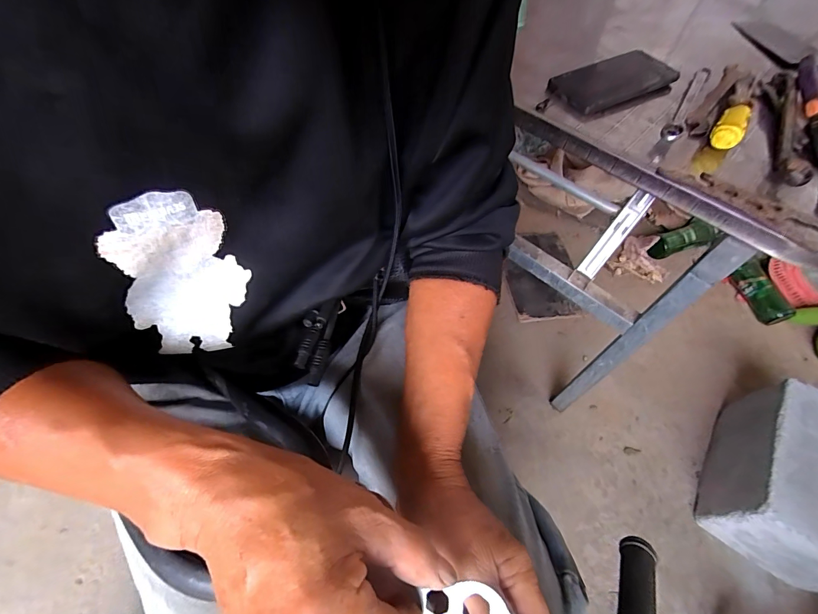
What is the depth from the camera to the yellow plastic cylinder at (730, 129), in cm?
44.1
